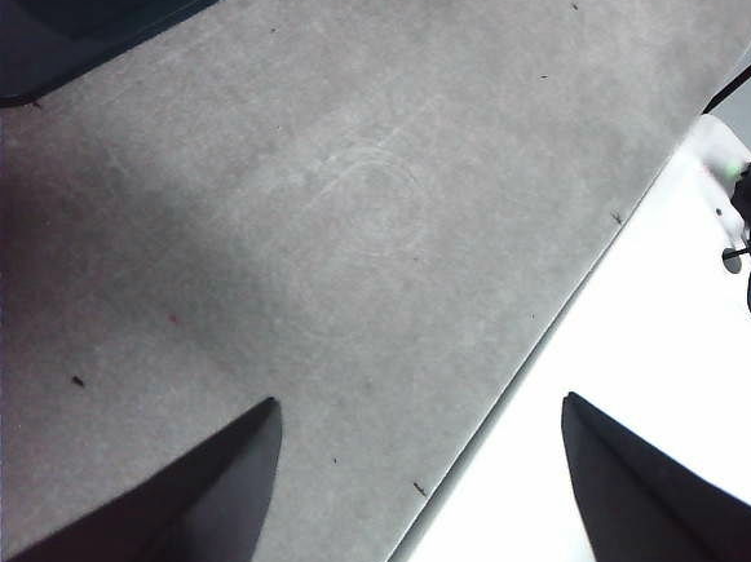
**Please say whether the tray at (79, 10) lies to the right of the robot's hand.**
no

**How far forward is the tray at (79, 10), measured from the fingertips along where the gripper points?**
194 millimetres

**how far up or down should you move the gripper, in its own frame, to line up on the tray at (79, 10)?**
up: 89 millimetres

